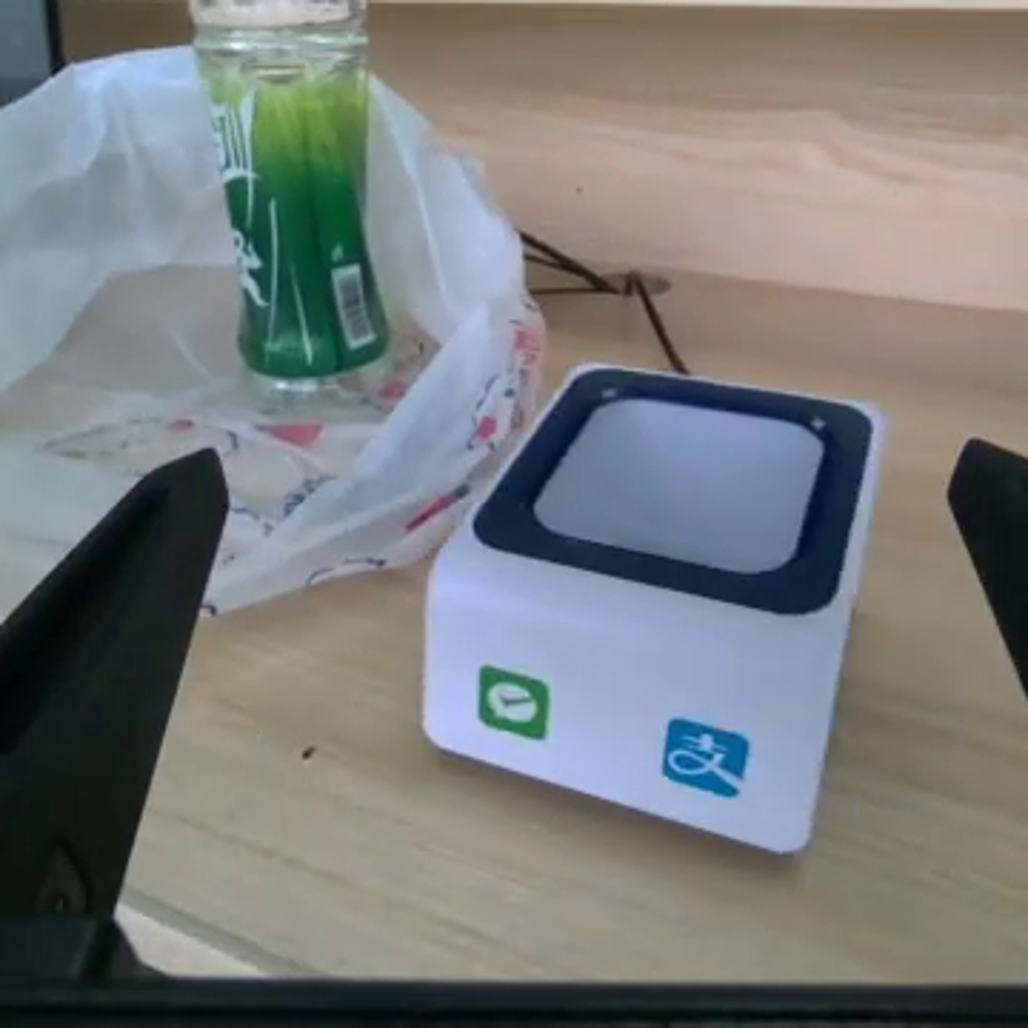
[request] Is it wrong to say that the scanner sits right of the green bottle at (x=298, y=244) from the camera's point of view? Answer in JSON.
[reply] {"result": "no"}
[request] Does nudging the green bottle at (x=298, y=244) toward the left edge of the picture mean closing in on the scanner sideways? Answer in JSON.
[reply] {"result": "no"}
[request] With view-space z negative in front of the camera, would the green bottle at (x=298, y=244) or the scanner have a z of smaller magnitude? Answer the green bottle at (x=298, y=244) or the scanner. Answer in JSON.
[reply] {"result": "the scanner"}
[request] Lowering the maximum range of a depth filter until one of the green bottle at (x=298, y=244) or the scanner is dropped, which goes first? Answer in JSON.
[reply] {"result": "the green bottle"}
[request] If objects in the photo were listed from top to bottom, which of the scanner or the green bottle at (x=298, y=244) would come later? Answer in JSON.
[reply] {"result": "the scanner"}
